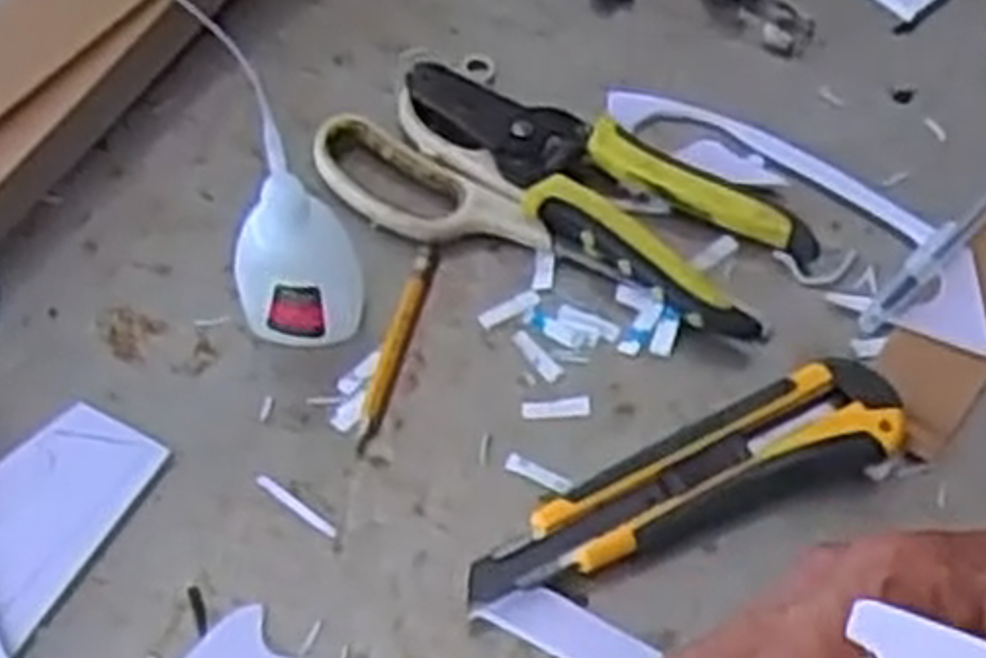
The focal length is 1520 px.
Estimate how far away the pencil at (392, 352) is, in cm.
56.6
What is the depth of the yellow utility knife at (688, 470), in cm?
53.3
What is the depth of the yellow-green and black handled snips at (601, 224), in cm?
59.8
